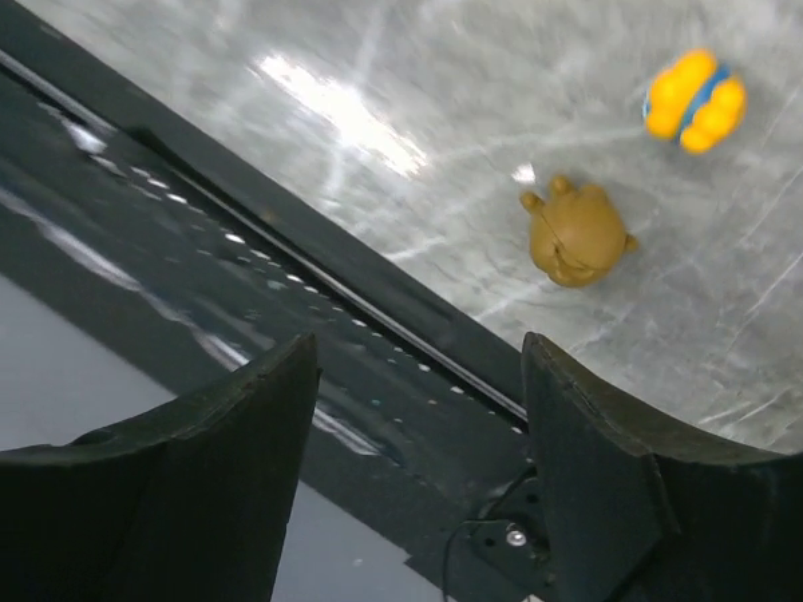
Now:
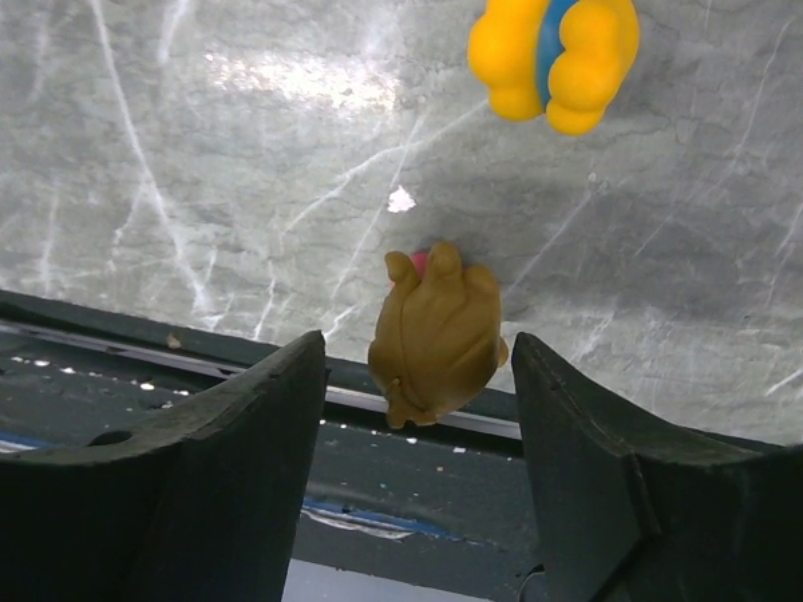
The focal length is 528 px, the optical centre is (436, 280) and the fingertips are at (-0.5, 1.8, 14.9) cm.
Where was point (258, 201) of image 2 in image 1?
[425, 132]
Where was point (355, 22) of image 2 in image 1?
[560, 48]
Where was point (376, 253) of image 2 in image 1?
[486, 204]
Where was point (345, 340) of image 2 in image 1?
[423, 262]
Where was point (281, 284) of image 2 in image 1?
[402, 198]
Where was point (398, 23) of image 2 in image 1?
[586, 61]
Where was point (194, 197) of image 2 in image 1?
[383, 110]
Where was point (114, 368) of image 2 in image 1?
[214, 212]
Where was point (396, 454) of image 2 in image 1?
[404, 375]
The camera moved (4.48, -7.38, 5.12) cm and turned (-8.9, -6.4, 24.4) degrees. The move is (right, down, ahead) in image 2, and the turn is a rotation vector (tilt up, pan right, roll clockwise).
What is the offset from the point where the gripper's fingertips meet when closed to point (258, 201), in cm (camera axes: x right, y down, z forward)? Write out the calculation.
Same point in image 1: (425, 132)
Lens distortion: small
With the camera's turn undone = (425, 132) rotated by (8.9, 6.4, -24.4) degrees = (402, 48)
Disparity in y = 48 - 201 = -153 px
Pixels from centre = 48 - 280 = -232 px
Depth = (focal length * move down - pixels from centre * move ahead) / disparity = (528 * (-7.38) - (-232) * 5.12) / (-153) = (-3896.64 - (-1187.84)) / (-153) = -2708.8 / (-153) = 17.7 cm
Right of the camera = (x - centre x) * depth / focal length = (258 - 436) * 17.7 / 528 = -6.0 cm
Down from the camera = (y - centre y) * depth / focal length = (201 - 280) * 17.7 / 528 = -2.6 cm
Offset = (right, down, depth) - fingertips = (-6.0, -2.6, 17.7) - (-0.5, 1.8, 14.9) = (-5.5, -4.4, 2.8) cm
Would the fingertips close on that exact spot? no
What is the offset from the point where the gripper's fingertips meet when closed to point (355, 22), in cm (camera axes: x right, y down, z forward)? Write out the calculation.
Same point in image 1: (560, 48)
Lens distortion: small
With the camera's turn undone = (560, 48) rotated by (8.9, 6.4, -24.4) degrees = (497, -112)
Disparity in x = 497 - 355 = 142 px
Pixels from centre = 497 - 436 = 61 px
Depth = (focal length * move right - pixels from centre * move ahead) / disparity = (528 * 4.48 - 61 * 5.12) / 142 = (2365.44 - 312.32) / 142 = 2053.12 / 142 = 14.5 cm
Right of the camera = (x - centre x) * depth / focal length = (355 - 436) * 14.5 / 528 = -2.2 cm
Down from the camera = (y - centre y) * depth / focal length = (22 - 280) * 14.5 / 528 = -7.1 cm
Offset = (right, down, depth) - fingertips = (-2.2, -7.1, 14.5) - (-0.5, 1.8, 14.9) = (-1.7, -8.9, -0.4) cm
Would the fingertips close on that exact spot? no
